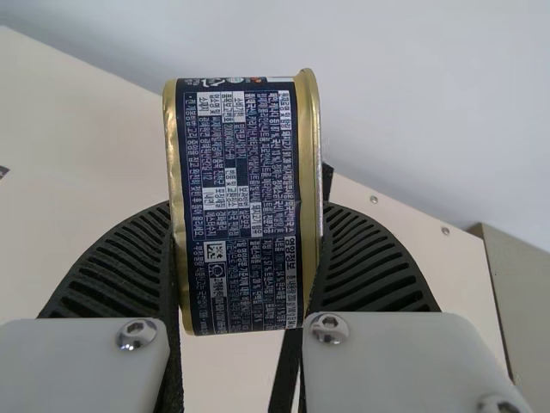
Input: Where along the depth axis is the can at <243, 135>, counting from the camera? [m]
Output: Maybe 0.098 meters.
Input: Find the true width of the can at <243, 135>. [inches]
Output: I'd estimate 1.8 inches.
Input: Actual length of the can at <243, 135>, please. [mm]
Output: It's about 77 millimeters long.
